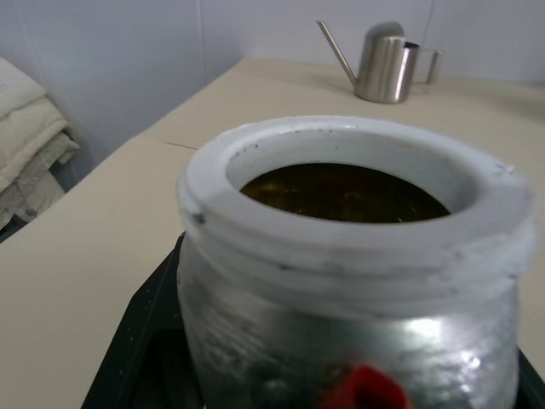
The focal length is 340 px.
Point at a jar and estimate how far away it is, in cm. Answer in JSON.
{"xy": [349, 282], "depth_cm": 6.1}
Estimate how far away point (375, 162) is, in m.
0.07
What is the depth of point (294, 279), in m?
0.06
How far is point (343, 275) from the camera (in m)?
0.06
